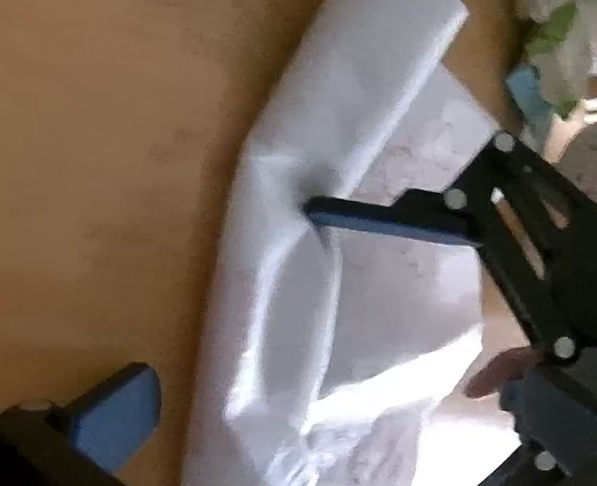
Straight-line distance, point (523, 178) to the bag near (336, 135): 0.075 m.
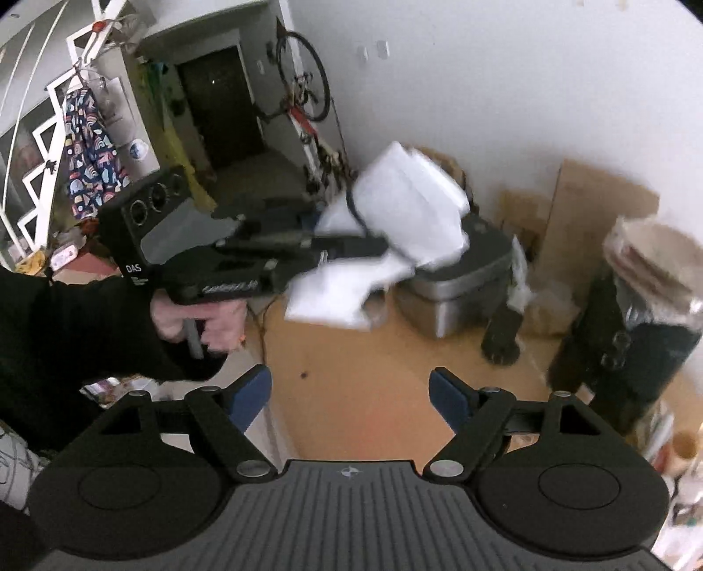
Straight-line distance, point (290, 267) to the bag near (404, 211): 0.079 m.
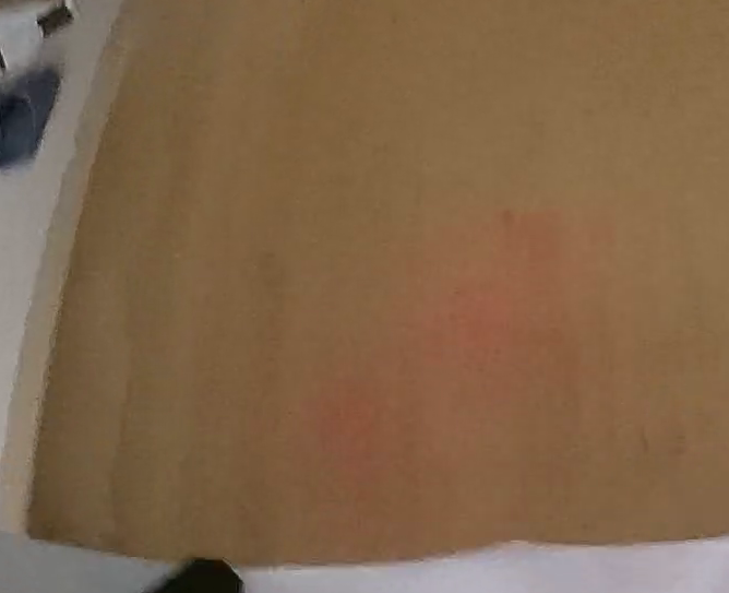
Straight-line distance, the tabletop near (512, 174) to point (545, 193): 0.013 m.
